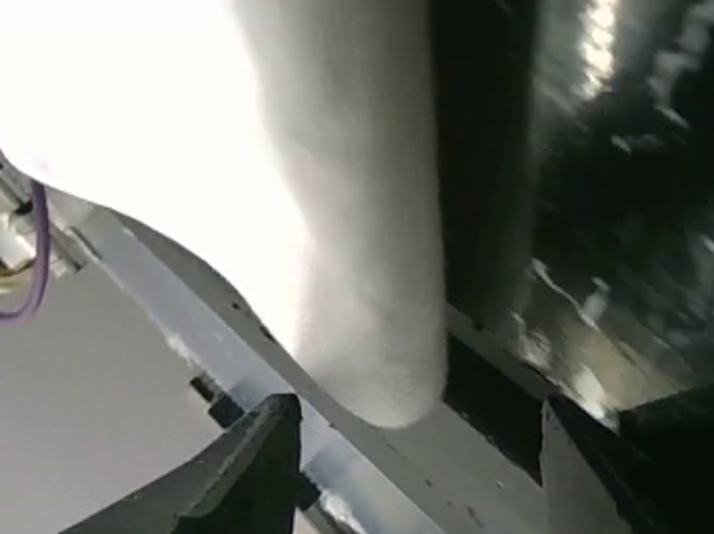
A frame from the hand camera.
Which sits in front relative to the camera, point (124, 380) or point (413, 363)?
point (413, 363)
What distance is point (656, 331) from the camera at (millimeters)?
81mm
How far back from the lens is point (377, 141) (millimeters)?
77mm
How far does point (700, 451) lie from the point of view of this shot (millimeters)?
92mm
Along the viewing direction, how far away is point (453, 47) (millimeters)?
76mm
What is the true 3D distance from point (654, 415) to point (453, 47) (millimeters)?
50mm
